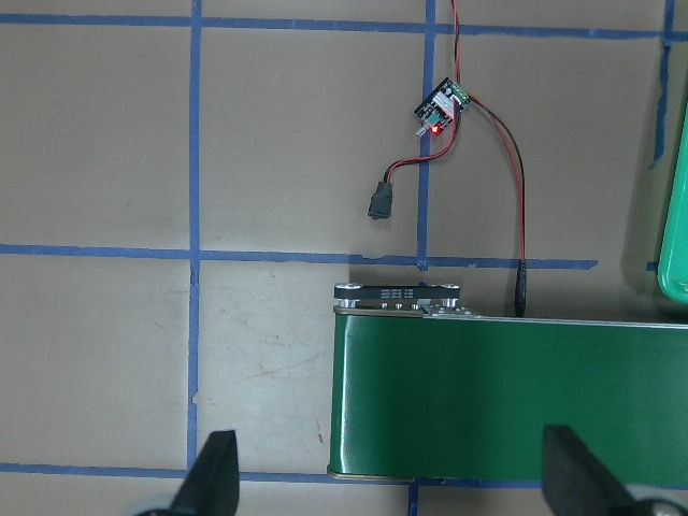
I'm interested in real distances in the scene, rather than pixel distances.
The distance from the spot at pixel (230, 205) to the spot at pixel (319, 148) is 4.4 inches.
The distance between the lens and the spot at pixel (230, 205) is 20.6 inches.
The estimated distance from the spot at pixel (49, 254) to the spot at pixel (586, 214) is 22.3 inches.
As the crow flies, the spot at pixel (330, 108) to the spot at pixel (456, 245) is 7.7 inches.
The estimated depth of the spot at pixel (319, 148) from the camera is 20.4 inches.
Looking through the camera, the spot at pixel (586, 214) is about 20.6 inches away.
